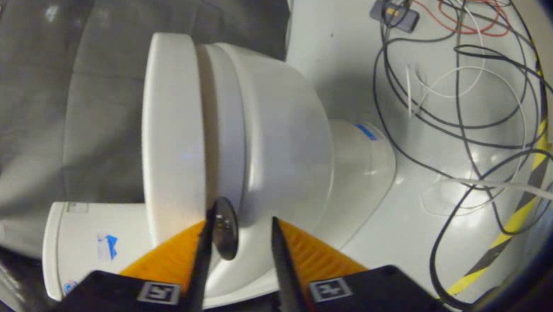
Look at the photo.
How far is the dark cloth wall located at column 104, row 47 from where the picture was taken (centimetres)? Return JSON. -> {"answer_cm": 45.2}
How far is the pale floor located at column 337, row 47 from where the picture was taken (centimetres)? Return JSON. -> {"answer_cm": 53.2}
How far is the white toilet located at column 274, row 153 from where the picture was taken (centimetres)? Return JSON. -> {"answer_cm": 16.7}
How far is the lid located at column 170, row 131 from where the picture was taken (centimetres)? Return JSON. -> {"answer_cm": 13.2}
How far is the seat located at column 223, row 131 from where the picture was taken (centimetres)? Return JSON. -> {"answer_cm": 15.6}
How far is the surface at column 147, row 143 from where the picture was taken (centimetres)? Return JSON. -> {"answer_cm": 12.8}
